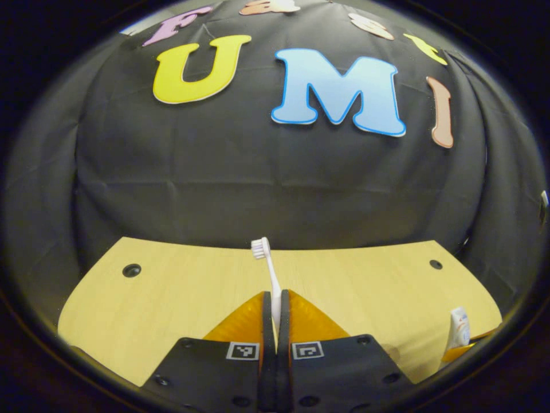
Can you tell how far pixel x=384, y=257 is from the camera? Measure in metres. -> 0.456 metres
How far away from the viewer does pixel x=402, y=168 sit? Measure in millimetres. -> 457 millimetres
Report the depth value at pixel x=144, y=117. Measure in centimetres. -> 41.0 centimetres
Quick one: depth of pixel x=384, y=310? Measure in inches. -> 10.8 inches
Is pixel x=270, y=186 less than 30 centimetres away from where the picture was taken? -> no
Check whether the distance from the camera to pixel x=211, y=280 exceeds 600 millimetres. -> no
